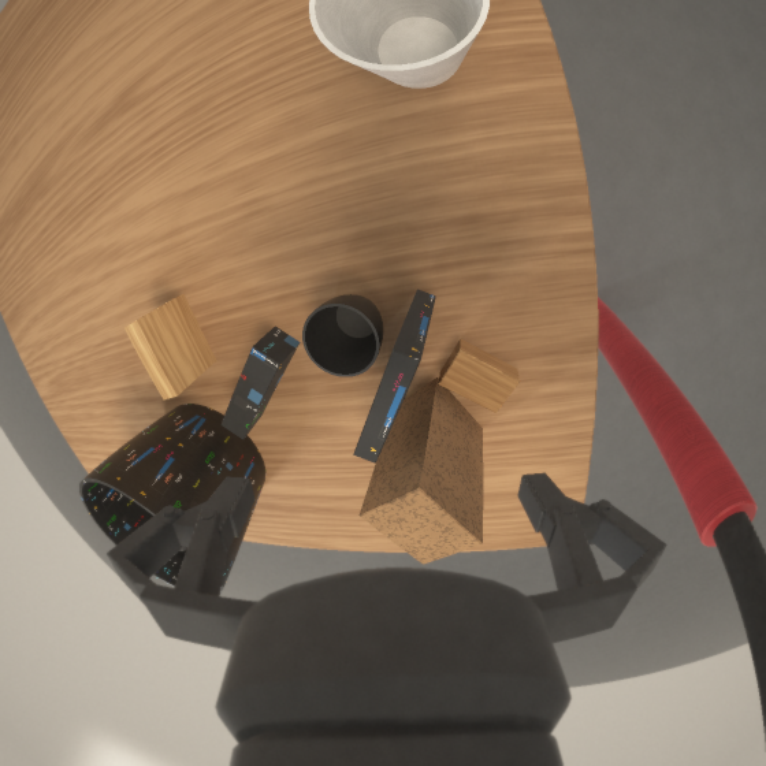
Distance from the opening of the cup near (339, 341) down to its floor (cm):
4cm
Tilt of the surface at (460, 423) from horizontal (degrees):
90°
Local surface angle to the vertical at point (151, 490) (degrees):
4°
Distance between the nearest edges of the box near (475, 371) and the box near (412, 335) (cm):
3cm
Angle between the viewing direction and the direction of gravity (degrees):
33°
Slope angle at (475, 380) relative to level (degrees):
0°
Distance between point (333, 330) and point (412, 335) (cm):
11cm
